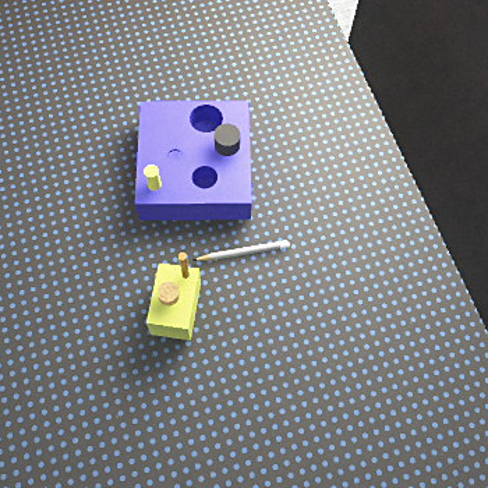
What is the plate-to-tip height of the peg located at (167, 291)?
around 15 millimeters

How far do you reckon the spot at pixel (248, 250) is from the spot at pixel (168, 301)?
around 132 millimeters

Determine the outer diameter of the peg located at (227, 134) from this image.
around 31 millimeters

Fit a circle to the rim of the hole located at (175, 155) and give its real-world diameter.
around 18 millimeters

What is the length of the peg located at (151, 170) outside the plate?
around 33 millimeters

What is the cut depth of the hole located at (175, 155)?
around 3 millimeters

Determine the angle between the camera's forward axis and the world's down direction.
around 23°

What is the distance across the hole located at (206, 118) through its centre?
around 41 millimeters

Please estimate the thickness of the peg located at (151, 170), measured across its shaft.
around 16 millimeters

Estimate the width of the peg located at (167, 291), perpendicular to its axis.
around 23 millimeters

